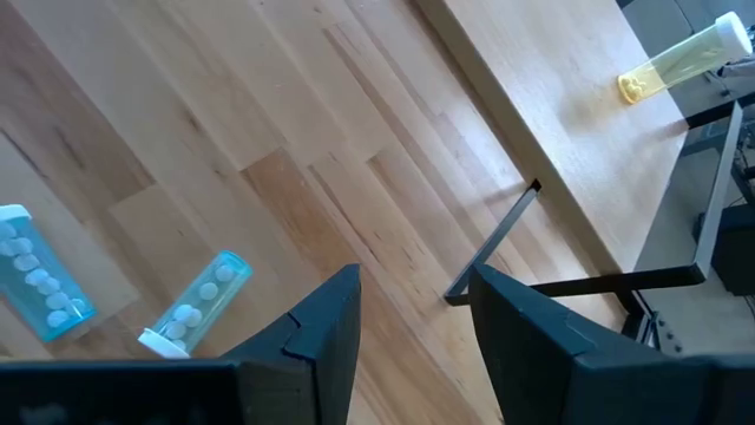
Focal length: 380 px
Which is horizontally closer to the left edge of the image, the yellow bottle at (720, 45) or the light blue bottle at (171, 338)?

the light blue bottle

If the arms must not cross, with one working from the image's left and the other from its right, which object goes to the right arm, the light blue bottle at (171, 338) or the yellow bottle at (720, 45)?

the yellow bottle

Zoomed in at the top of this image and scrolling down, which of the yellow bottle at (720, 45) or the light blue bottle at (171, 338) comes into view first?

the yellow bottle

